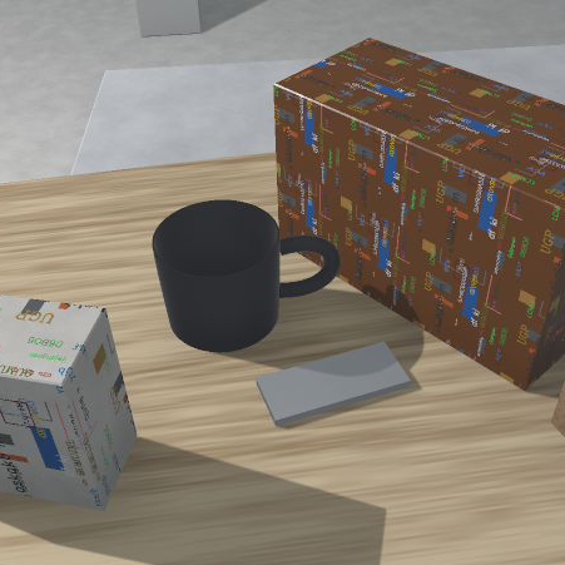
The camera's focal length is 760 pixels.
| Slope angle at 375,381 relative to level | 0 degrees |
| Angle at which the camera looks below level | 41 degrees |
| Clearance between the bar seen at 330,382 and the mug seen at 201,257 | 2.9 cm |
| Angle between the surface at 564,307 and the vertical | 0 degrees |
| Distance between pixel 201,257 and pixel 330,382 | 12.8 cm |
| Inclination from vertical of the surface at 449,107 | 90 degrees |
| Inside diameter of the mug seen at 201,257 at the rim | 7.3 cm |
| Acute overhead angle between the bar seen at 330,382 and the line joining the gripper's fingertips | 18 degrees |
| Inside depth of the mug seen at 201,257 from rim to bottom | 5.9 cm |
